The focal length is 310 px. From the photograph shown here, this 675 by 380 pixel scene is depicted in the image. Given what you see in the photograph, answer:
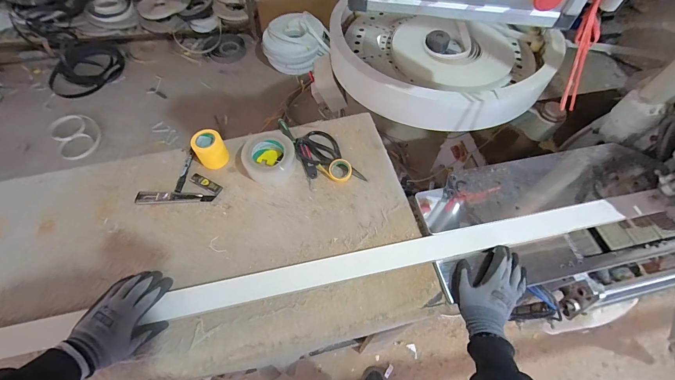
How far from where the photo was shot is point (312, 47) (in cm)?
214.2

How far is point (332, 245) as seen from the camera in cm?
63.3

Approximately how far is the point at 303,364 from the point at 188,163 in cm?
104.8

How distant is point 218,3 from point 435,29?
78.07 inches

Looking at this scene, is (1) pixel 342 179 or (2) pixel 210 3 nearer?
(1) pixel 342 179

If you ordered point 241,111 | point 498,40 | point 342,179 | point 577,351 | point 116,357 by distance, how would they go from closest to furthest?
point 116,357 → point 342,179 → point 498,40 → point 577,351 → point 241,111

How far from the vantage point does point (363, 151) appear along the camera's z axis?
762 millimetres

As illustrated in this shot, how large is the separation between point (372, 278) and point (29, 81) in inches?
107.10

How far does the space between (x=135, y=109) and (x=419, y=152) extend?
1.847m

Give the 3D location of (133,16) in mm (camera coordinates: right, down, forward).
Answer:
(-1462, -1244, 2197)

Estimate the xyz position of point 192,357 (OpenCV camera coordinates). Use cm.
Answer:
(-25.1, 29.0, 53.2)

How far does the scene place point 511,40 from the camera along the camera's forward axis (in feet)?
3.194

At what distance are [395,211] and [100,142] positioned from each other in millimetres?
1994

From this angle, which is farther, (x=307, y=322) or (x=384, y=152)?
(x=384, y=152)

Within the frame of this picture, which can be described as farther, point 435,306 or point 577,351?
point 577,351

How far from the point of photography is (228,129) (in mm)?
2007

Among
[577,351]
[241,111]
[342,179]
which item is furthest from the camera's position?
[241,111]

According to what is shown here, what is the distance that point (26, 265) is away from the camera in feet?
1.999

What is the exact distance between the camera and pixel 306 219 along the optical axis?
2.184ft

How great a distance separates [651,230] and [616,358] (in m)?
1.162

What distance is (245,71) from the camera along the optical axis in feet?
7.293

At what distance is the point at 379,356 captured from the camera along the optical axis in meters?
1.355

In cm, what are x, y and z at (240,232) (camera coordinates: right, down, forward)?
(-20.6, 9.1, 65.3)
